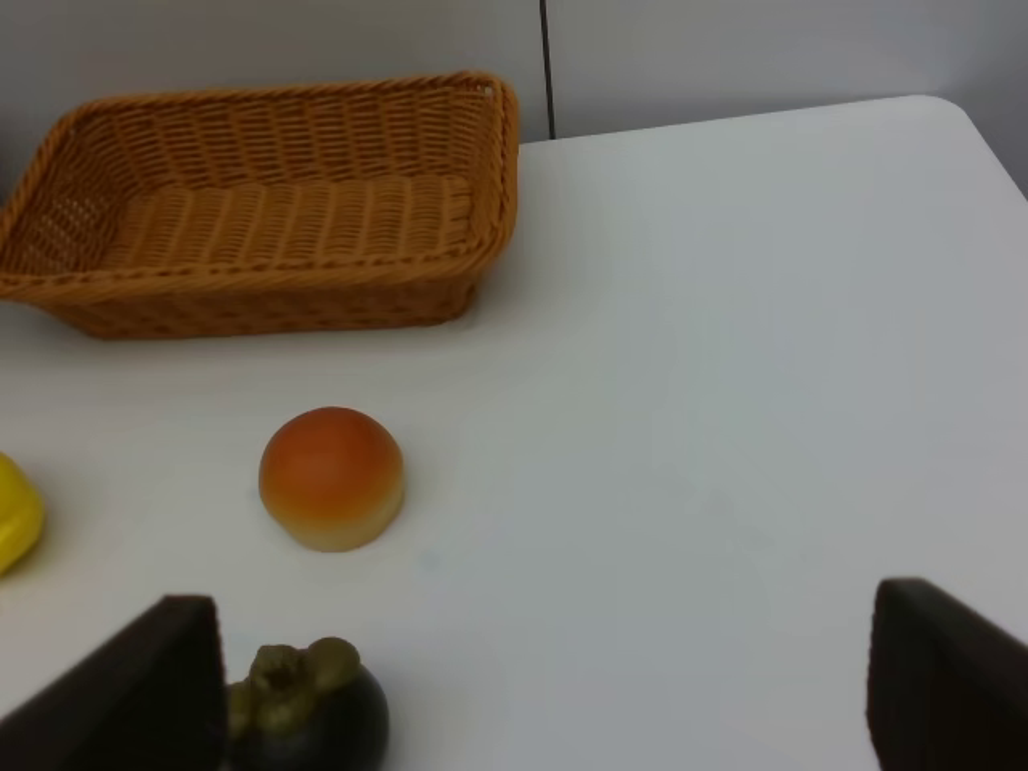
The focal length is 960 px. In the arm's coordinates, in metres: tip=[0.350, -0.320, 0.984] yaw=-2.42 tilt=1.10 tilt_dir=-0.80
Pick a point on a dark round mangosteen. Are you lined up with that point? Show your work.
Dark round mangosteen: pixel (307, 707)
Going straight down, the gripper lands: below the picture
Error right in the picture ≈ -0.095 m
Error up in the picture ≈ 0.085 m
Picture right, in the arm's axes = (cos(yaw), sin(yaw)) = (cos(-2.42), sin(-2.42)) = (-0.751, -0.661)
Picture up, in the arm's axes = (-sin(yaw), cos(yaw)) = (0.661, -0.751)
Move = error right * picture right + error up * picture up = -0.095 * (-0.751, -0.661) + 0.085 * (0.661, -0.751) = (0.128, -0.001) m
Target = tip + move = (0.350, -0.320) + (0.128, -0.001) = (0.478, -0.321) m
Distance to move = sqrt(0.128^2 + (-0.001)^2) = 0.128 m
Lined up (within 0.02 m)? 0.128 >= 0.02, so no
